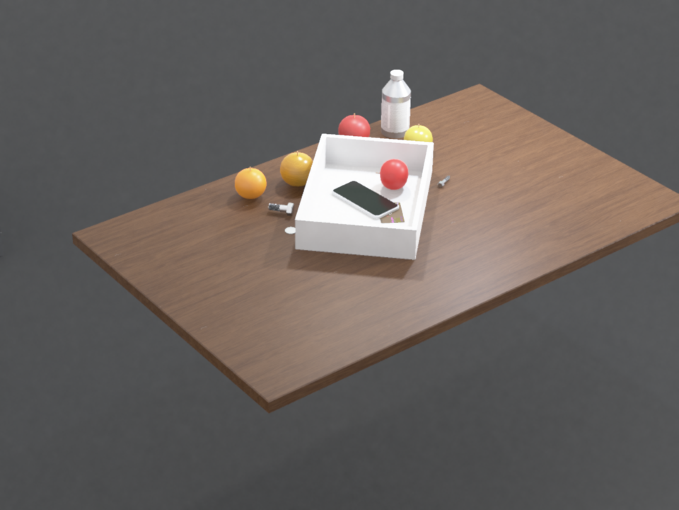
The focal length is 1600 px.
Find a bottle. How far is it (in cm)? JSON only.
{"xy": [395, 106], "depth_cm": 381.9}
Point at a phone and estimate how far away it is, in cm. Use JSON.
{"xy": [365, 199], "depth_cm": 360.5}
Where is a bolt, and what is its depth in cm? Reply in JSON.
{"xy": [283, 208], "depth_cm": 355.9}
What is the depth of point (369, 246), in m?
3.421
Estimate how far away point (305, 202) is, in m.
3.476
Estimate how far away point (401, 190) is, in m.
3.655
